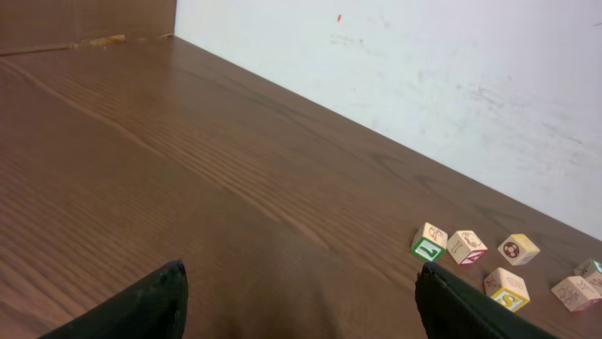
1. Which vertical edge of the frame is not the closest one to the green-edged block at [427, 250], left or right?
Left.
2. If an object at the centre and the green-edged block at [427, 250] were listed from left to right, would the green-edged block at [427, 250] be listed after or before the centre object?
After.
